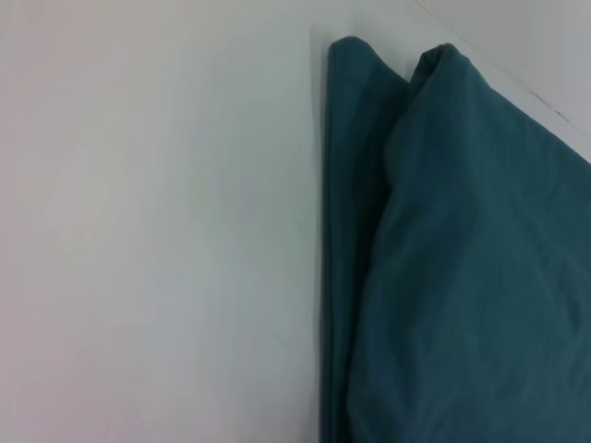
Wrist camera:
point (52, 395) observed depth	15 cm
Euclidean point (237, 314)–point (52, 395)	7 cm
point (404, 163) minus point (176, 140) depth	4 cm
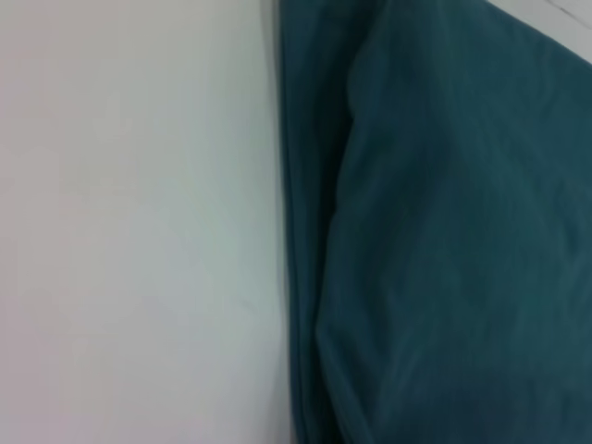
point (79, 94) observed depth	19 cm
Euclidean point (259, 314)–point (79, 94)	9 cm
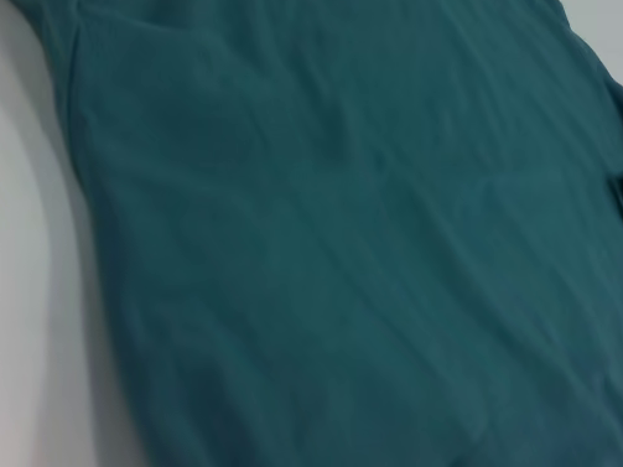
point (202, 50) observed depth	31 cm
Euclidean point (202, 50)–point (517, 35)	30 cm
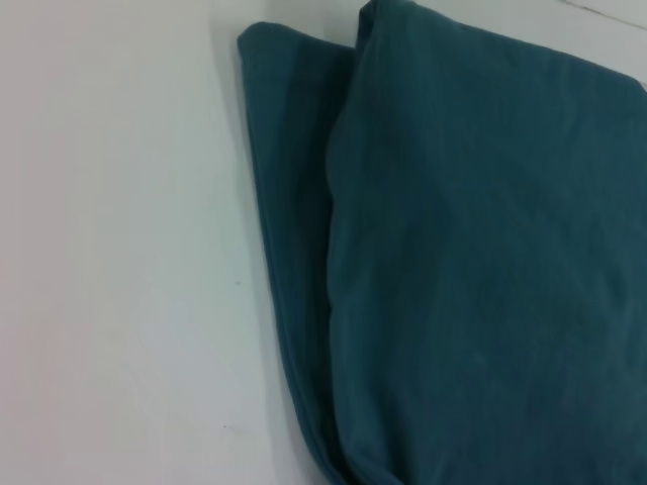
point (396, 193) observed depth	21 cm
Euclidean point (120, 413)–point (396, 193)	11 cm
